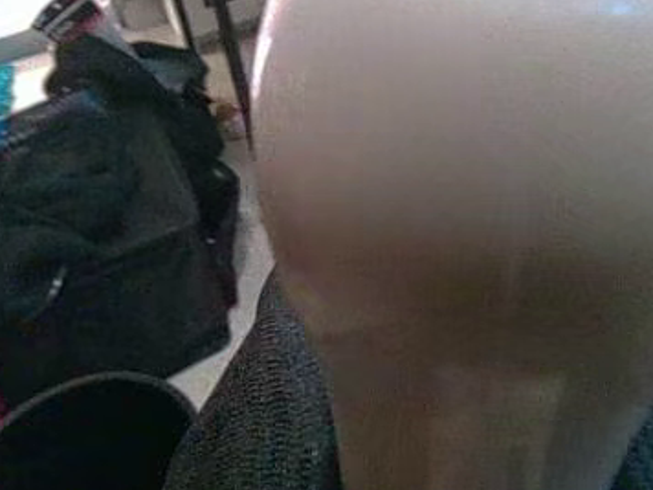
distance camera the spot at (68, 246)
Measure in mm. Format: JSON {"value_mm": 952}
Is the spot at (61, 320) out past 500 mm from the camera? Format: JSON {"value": true}
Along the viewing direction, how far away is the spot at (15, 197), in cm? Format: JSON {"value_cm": 98.3}
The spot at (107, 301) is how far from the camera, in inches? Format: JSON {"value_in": 39.1}
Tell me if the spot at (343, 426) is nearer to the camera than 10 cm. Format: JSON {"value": true}
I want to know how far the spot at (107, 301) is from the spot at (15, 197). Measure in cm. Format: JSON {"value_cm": 17.8}
